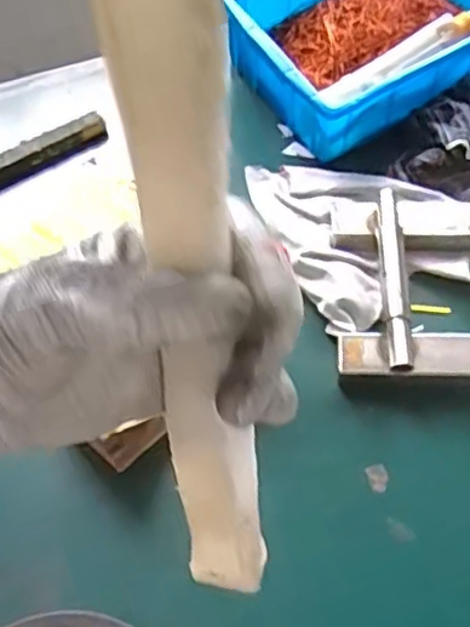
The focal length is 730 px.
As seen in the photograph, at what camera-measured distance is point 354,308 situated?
2.121 ft

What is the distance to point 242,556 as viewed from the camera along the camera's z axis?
1.041ft

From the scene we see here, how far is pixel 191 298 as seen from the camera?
0.674 ft

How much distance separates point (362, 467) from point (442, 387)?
10.0cm

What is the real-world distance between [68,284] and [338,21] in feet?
2.194

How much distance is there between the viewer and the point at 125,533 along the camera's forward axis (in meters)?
0.581

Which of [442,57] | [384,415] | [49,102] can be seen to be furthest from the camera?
[49,102]

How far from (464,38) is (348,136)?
152 millimetres

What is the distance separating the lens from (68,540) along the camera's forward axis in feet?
1.893

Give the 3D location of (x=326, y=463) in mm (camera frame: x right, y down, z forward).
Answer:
(75, 124, 598)

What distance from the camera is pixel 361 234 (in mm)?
681

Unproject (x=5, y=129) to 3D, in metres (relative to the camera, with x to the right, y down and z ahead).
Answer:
(-0.238, -0.191, 0.774)

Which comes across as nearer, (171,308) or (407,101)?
(171,308)

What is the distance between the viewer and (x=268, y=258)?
0.223m

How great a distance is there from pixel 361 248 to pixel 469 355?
14.5cm

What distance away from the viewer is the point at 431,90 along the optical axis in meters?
0.751

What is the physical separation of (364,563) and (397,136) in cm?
41.7

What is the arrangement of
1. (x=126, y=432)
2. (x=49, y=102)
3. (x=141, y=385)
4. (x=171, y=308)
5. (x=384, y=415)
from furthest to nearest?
1. (x=49, y=102)
2. (x=384, y=415)
3. (x=126, y=432)
4. (x=141, y=385)
5. (x=171, y=308)

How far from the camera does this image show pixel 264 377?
0.235 meters

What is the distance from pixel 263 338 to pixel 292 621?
1.299ft

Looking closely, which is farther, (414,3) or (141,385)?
(414,3)

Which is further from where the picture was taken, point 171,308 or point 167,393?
point 167,393

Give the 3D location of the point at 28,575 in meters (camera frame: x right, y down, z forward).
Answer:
(-0.158, 0.200, 0.566)
